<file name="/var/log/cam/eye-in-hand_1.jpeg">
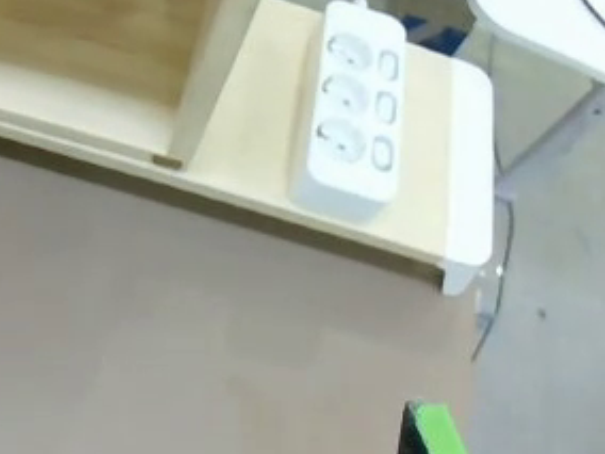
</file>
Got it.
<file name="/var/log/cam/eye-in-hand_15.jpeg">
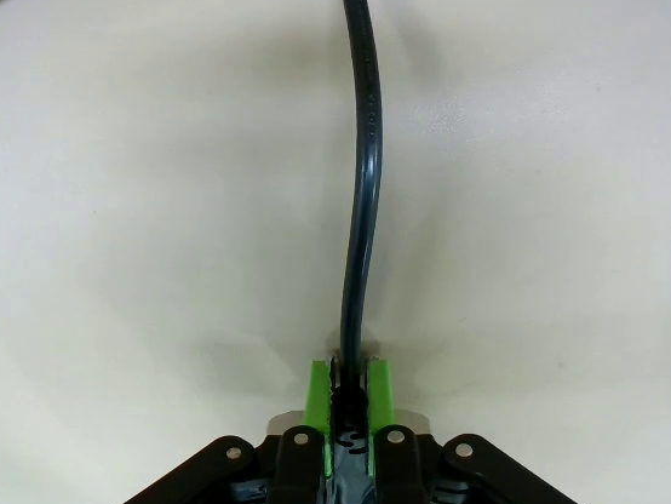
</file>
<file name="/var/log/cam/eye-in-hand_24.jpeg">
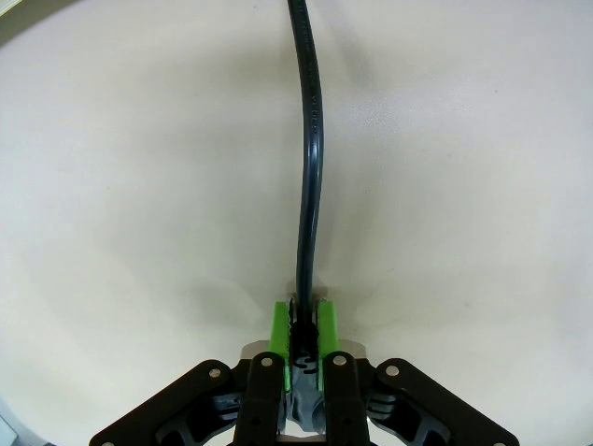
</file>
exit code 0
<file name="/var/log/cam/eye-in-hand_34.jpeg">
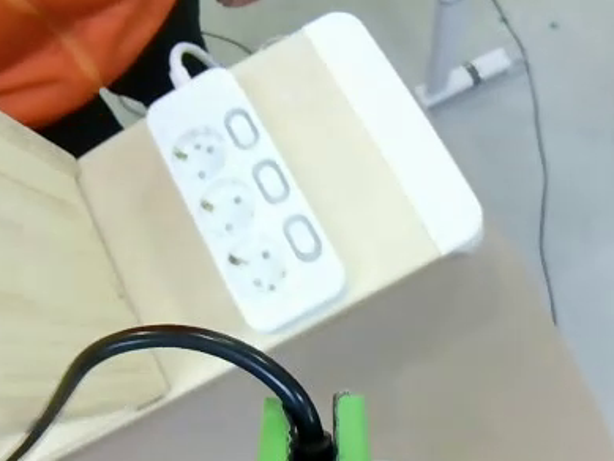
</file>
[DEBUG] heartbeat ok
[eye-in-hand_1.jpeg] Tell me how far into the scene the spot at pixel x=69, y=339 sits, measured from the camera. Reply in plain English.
The spot at pixel x=69, y=339 has a depth from the camera of 51.6 centimeters.

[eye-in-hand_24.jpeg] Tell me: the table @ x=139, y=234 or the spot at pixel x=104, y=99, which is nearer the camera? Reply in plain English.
Of the table @ x=139, y=234 and the spot at pixel x=104, y=99, the lower depth value goes to the spot at pixel x=104, y=99.

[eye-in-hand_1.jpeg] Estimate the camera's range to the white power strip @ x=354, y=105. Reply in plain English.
The depth of the white power strip @ x=354, y=105 is 56.7 centimeters.

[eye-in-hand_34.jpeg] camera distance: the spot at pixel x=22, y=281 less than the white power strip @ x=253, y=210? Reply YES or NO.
YES

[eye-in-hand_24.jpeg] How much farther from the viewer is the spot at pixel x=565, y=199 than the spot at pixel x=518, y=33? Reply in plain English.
The front-to-back separation from the spot at pixel x=518, y=33 back to the spot at pixel x=565, y=199 is 2.3 centimeters.

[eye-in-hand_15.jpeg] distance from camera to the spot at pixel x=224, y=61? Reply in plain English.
The spot at pixel x=224, y=61 lies at roughly 12.2 centimeters from the camera.

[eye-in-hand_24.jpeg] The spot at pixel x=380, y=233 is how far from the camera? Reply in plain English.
The distance from the camera to the spot at pixel x=380, y=233 is 14.1 centimeters.

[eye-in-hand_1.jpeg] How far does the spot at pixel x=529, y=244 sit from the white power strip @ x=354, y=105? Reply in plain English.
The real-world distance between the white power strip @ x=354, y=105 and the spot at pixel x=529, y=244 is approximately 149.2 centimeters.

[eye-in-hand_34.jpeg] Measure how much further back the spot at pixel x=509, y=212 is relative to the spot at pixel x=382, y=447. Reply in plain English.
The additional distance from the camera to the spot at pixel x=509, y=212, beyond the spot at pixel x=382, y=447, is 96.3 centimeters.

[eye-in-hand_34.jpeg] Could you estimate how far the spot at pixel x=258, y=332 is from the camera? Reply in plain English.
Along the camera's viewing axis, the spot at pixel x=258, y=332 is 37.9 centimeters out.

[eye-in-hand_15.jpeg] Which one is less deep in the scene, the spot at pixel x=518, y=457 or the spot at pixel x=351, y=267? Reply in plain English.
Checking the spot at pixel x=518, y=457 against the spot at pixel x=351, y=267, the one with less depth is the spot at pixel x=351, y=267.

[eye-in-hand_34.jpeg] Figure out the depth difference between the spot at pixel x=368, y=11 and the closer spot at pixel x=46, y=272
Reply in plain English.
Taking the spot at pixel x=46, y=272 as the reference, the spot at pixel x=368, y=11 is farther away by 124.8 centimeters.

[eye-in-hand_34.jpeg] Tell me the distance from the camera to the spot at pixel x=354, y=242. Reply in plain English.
The spot at pixel x=354, y=242 appears at a camera distance of 38.7 centimeters.

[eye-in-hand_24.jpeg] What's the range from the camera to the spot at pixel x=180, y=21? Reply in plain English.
Measured from the camera, the spot at pixel x=180, y=21 is 11.4 centimeters away.

